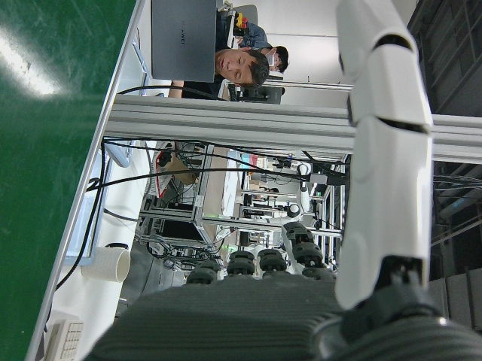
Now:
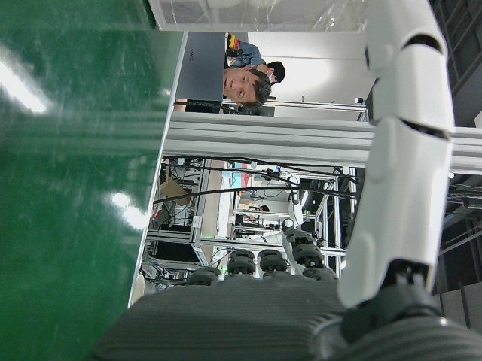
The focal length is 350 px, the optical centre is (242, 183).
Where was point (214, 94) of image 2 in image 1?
[204, 75]
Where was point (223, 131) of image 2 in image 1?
[180, 113]
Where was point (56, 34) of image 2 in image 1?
out of view
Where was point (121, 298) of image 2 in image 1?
[39, 262]
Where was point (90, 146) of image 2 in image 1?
out of view
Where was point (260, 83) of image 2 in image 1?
[257, 65]
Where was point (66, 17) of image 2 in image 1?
out of view
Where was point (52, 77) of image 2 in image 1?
out of view
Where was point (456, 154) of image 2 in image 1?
hidden
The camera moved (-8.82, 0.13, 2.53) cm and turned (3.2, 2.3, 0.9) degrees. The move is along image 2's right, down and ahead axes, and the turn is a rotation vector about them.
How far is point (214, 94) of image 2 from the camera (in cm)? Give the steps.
Same point in image 1: (204, 75)
Lens distortion: small
Without the rotation = (204, 75) rotated by (-3.2, -2.3, -0.9) degrees = (189, 96)
Disparity in x = 189 - 214 = -25 px
Pixels from centre = 189 - 242 = -53 px
Depth = (focal length * move right - pixels from centre * move ahead) / disparity = (350 * (-8.82) - (-53) * 2.53) / (-25) = (-3087 - (-134.09)) / (-25) = -2952.91 / (-25) = 118.1 cm
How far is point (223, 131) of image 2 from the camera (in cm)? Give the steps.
Same point in image 1: (180, 113)
Lens distortion: small
Without the rotation = (180, 113) rotated by (-3.2, -2.3, -0.9) degrees = (165, 134)
Disparity in x = 165 - 223 = -58 px
Pixels from centre = 165 - 242 = -77 px
Depth = (focal length * move right - pixels from centre * move ahead) / disparity = (350 * (-8.82) - (-77) * 2.53) / (-58) = (-3087 - (-194.81)) / (-58) = -2892.19 / (-58) = 49.9 cm
